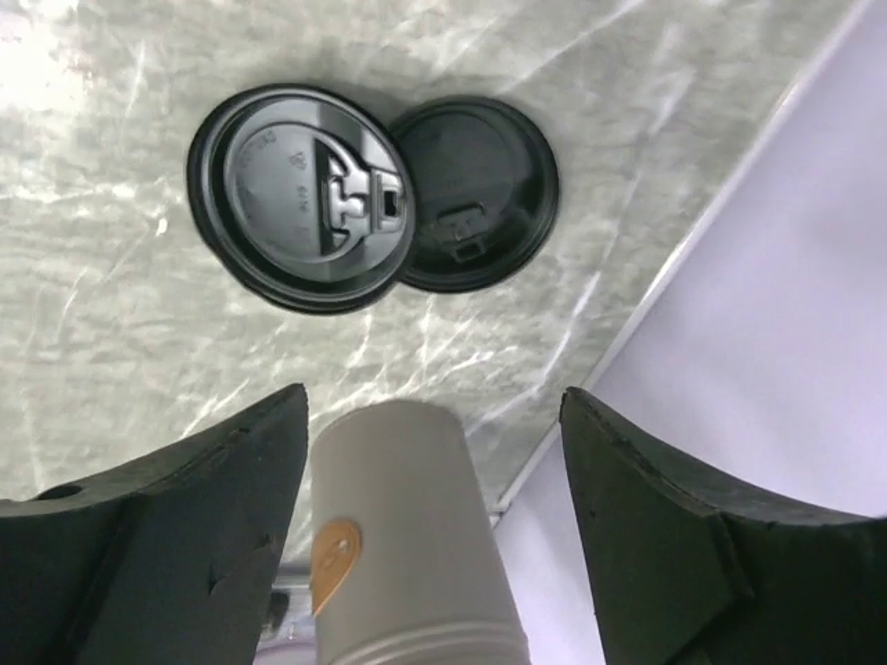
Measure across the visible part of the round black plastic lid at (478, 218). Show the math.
Physical size ~ 8.6 cm
Endpoints: (471, 97), (483, 287)
Apparent size = sqrt((483 - 471)**2 + (287 - 97)**2) = 190 px
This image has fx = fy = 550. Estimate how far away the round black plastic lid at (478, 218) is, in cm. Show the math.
Distance = focal length * physical size / apparent size = 550 * 8.6 / 190 = 24.9 cm
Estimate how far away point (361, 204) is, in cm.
21.9
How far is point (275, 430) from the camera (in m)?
0.12
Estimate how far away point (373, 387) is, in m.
0.33
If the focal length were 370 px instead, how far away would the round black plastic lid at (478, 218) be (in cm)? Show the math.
Distance = focal length * physical size / apparent size = 370 * 8.6 / 190 = 16.7 cm
